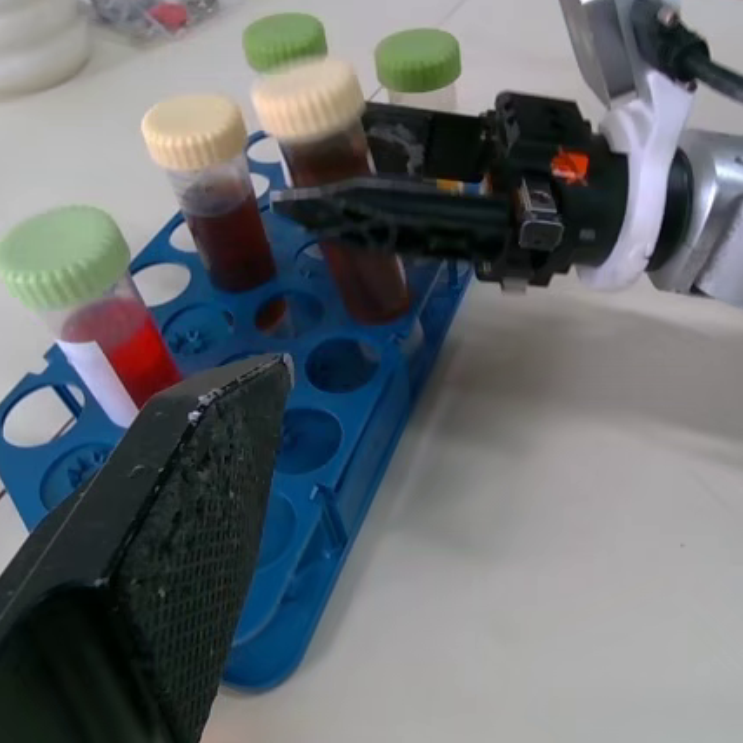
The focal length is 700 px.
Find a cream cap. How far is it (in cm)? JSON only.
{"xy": [192, 133], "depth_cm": 23.5}
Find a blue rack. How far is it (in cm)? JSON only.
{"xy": [362, 376], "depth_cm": 26.6}
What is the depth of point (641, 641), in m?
0.235
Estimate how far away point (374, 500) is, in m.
0.271
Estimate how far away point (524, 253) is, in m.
0.224
